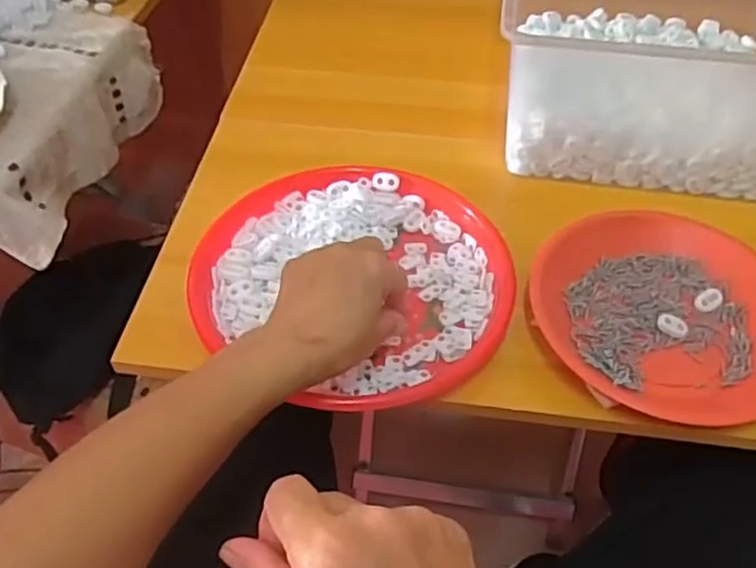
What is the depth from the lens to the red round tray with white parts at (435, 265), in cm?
52.9
